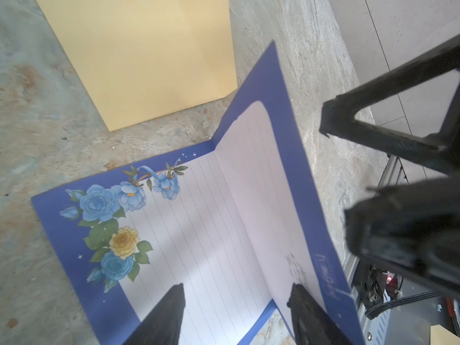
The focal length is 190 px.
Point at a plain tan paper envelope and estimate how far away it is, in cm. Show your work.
Location: (150, 52)
Opposite edges: (72, 65), (234, 65)
Apparent span = 234 - 72 = 162 px
Physical span ≈ 14.4 cm
Distance from the camera = focal length * physical span / apparent span = 190 * 14.4 / 162 = 16.9 cm
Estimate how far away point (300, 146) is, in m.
0.074
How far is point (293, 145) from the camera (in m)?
0.077
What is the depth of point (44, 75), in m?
0.118
